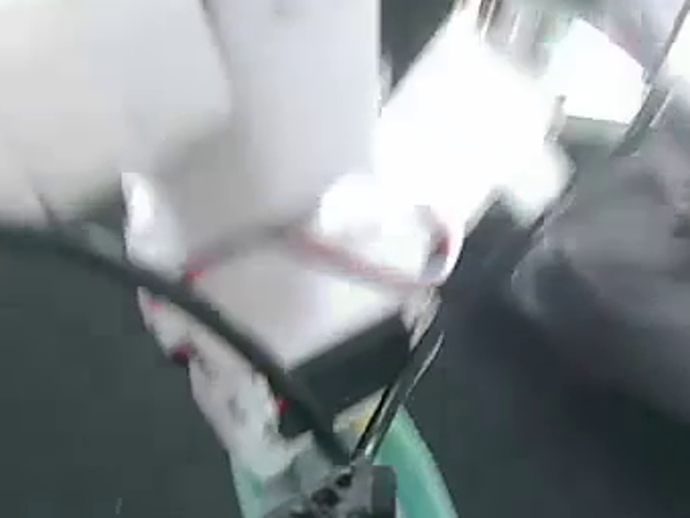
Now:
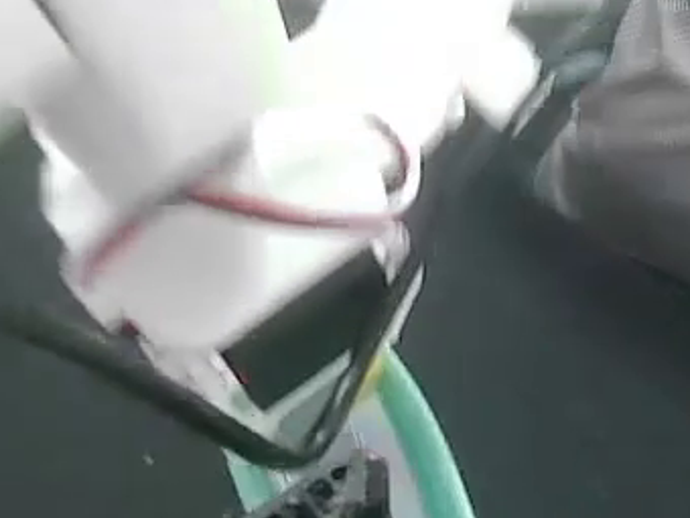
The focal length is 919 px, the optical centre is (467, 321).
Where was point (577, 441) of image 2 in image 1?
out of view
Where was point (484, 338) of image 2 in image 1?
[447, 423]
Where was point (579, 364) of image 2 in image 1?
[536, 458]
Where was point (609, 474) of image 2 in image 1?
out of view
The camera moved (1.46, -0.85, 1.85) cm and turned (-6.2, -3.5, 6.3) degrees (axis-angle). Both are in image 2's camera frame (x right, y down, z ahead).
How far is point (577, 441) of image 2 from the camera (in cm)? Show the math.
Same point in image 1: out of view, so can't triangulate
Depth ~ 46.0 cm
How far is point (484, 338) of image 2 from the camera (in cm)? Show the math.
Same point in image 1: (447, 423)
Lens distortion: small
With the camera's turn undone = (447, 423) rotated by (6.2, 3.5, -6.3) degrees = (509, 322)
Disparity in x = 509 - 484 = 25 px
Pixels from centre = 509 - 467 = 42 px
Depth = (focal length * move right - pixels from centre * move ahead) / disparity = (919 * 1.46 - 42 * 1.85) / 25 = (1341.74 - 77.7) / 25 = 1264.04 / 25 = 50.6 cm
